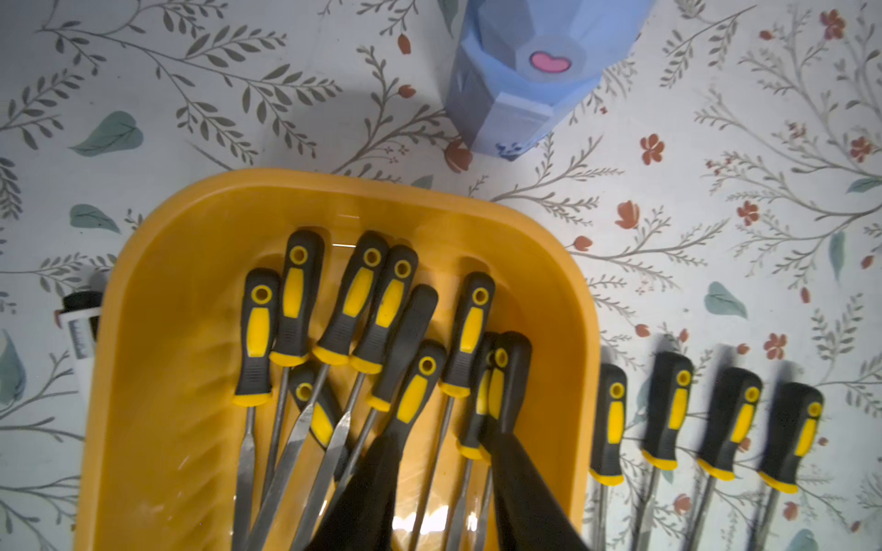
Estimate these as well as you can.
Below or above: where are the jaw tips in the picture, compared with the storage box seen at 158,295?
below
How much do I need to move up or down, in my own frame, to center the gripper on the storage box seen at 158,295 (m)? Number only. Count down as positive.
-0.034
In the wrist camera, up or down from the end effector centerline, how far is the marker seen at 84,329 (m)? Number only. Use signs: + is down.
-0.005
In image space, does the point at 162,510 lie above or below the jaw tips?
below
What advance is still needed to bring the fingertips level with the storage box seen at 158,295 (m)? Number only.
0.031
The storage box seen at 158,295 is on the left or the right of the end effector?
left
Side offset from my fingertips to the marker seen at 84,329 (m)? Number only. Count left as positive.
+0.161
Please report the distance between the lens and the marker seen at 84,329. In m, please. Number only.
0.140
